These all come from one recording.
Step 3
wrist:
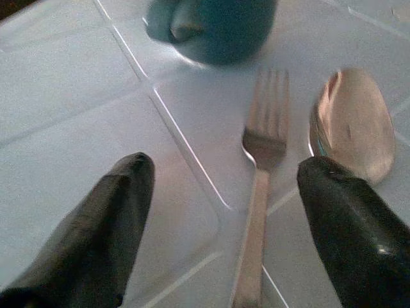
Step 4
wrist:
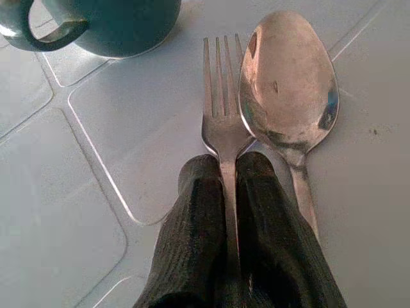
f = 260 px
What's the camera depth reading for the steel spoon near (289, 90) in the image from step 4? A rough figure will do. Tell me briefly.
About 11 centimetres.
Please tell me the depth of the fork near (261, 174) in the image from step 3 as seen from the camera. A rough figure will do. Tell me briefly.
About 12 centimetres from the camera.
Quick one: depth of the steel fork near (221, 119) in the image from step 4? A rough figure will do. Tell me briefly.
12 centimetres, roughly.
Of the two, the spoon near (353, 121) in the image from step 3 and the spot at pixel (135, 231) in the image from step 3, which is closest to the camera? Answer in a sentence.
The spot at pixel (135, 231) in the image from step 3 is in front.
